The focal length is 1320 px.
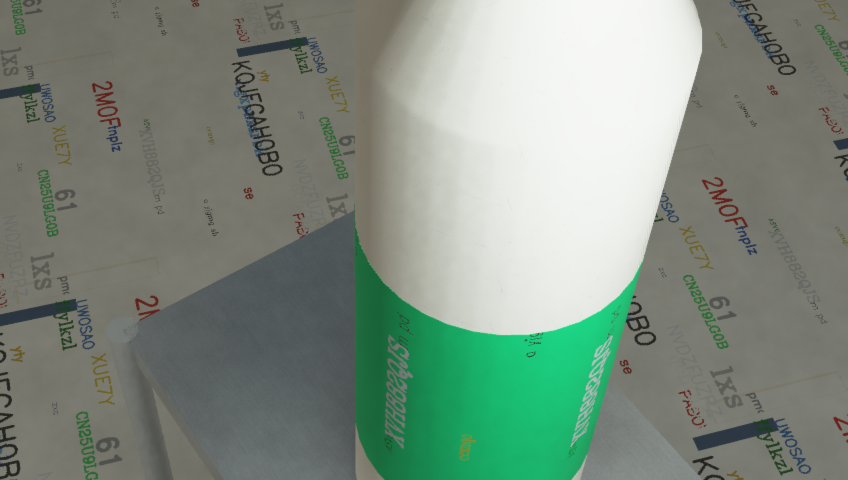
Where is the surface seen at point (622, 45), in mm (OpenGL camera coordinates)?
(45, 44, -301)

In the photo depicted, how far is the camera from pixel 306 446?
0.52 metres

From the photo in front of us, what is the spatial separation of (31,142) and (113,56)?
0.14 m

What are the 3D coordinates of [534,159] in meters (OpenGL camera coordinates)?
(0.026, 0.019, -0.309)

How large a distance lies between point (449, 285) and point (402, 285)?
0.73 inches

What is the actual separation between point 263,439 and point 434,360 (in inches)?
6.09

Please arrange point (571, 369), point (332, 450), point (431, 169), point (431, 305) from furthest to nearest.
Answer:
point (332, 450)
point (571, 369)
point (431, 305)
point (431, 169)

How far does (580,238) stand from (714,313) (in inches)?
36.66

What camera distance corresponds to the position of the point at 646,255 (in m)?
1.27

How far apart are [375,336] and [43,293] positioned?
0.88 metres

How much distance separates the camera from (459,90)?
0.998ft

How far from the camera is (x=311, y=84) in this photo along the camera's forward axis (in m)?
1.40

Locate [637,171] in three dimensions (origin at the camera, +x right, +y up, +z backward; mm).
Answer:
(53, 17, -327)

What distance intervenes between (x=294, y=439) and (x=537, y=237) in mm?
218

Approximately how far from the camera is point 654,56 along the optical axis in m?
0.31

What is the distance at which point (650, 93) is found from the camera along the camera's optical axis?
31.0 cm

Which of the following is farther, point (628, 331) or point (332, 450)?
point (628, 331)

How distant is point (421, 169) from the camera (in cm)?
32.5

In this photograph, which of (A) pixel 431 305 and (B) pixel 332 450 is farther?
(B) pixel 332 450

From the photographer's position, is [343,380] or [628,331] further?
[628,331]

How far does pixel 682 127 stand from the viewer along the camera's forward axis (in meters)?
1.38

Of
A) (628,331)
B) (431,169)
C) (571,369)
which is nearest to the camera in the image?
(431,169)

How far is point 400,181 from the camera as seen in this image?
0.34m
